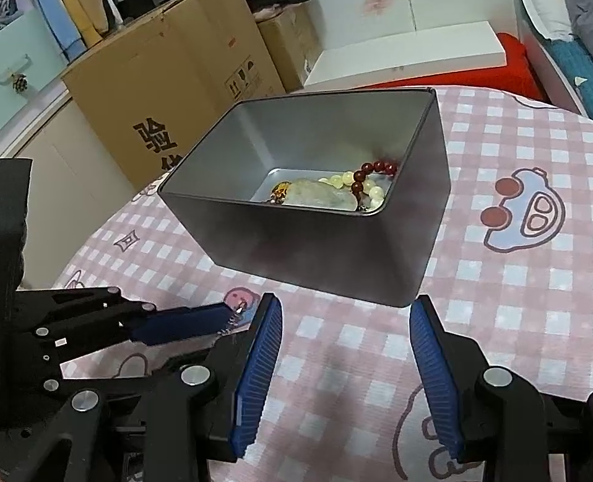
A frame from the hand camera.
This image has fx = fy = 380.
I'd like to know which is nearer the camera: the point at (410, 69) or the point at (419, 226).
point at (419, 226)
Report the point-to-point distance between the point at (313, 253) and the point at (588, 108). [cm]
77.6
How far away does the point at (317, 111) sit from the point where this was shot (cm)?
22.8
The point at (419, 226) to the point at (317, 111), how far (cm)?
10.2
